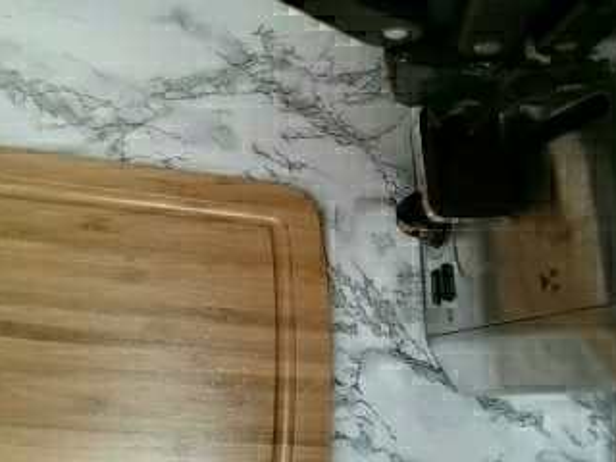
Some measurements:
**Question:** How far does the camera sit from the point at <193, 237>? Tell me briefly.
**Answer:** 291 millimeters from the camera.

**Question:** Tell me the distance from the camera to the point at <153, 249>. Answer in a sentence.
**Answer:** That's 288 millimeters.

**Question:** From where this photo was taken, how far away is the point at <214, 235>? Tell me briefly.
**Answer:** Approximately 292 millimeters.

**Question:** How much extra distance from the camera does the point at <395, 143> have compared with the point at <584, 376>? Answer in a sentence.
**Answer:** The point at <395, 143> is 162 millimeters farther back.

**Question:** Where along the depth axis is the point at <468, 210>, counting from the camera? Tell me briefly.
**Answer:** 186 millimeters, roughly.

**Question:** From the camera's point of view, is the point at <104, 333> more than 200 millimeters away?
**Answer:** Yes.

